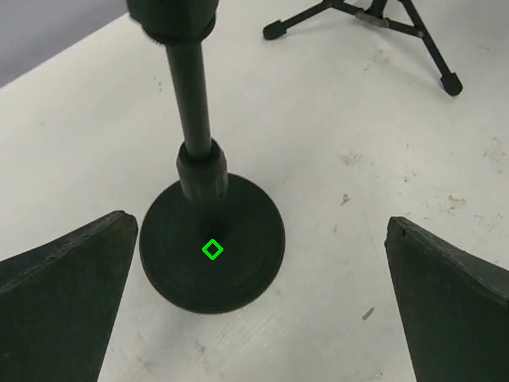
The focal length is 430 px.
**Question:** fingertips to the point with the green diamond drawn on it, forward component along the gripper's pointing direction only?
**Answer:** 7.6 cm.

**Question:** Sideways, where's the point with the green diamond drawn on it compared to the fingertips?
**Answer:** 4.0 cm left.

